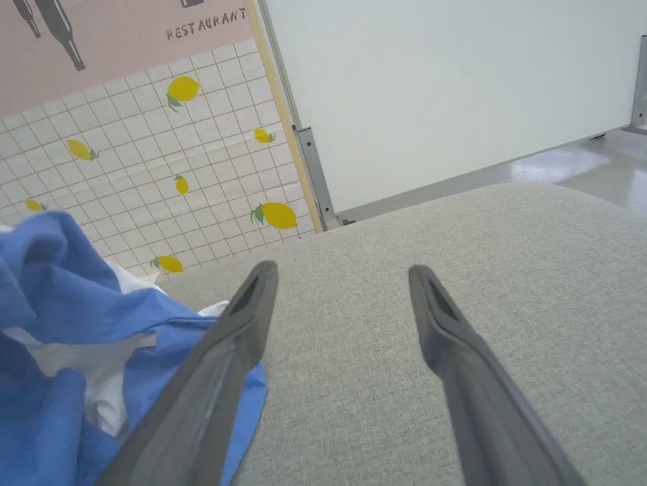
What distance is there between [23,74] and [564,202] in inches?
39.97

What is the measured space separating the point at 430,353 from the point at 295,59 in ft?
3.11

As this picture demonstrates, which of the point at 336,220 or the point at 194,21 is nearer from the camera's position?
the point at 194,21

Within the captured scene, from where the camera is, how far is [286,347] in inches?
9.63

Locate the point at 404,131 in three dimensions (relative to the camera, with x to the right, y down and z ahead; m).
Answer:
(0.249, -0.339, 1.004)

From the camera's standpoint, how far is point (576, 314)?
22.4 centimetres

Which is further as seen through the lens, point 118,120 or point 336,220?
point 336,220

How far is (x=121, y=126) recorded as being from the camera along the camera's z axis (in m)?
0.76

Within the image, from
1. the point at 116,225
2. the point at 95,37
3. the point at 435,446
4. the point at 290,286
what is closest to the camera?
the point at 435,446

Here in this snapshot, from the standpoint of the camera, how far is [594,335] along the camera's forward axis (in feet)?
0.68

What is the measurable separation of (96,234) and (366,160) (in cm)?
78.0

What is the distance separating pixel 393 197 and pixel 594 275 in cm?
88.1

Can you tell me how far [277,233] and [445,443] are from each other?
0.80m

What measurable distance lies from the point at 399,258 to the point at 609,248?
181 millimetres

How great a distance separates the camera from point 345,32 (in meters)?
0.86

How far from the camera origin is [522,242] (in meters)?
0.30

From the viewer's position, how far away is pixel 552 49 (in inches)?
36.91

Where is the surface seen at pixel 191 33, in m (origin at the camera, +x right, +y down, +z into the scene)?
(-0.279, -0.443, 0.692)

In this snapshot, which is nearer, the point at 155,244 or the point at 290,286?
the point at 290,286

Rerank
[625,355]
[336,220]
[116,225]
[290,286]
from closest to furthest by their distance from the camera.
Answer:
1. [625,355]
2. [290,286]
3. [116,225]
4. [336,220]

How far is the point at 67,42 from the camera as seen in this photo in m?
0.67

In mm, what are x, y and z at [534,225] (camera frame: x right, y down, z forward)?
(214, -17, 329)

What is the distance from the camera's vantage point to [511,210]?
1.192ft
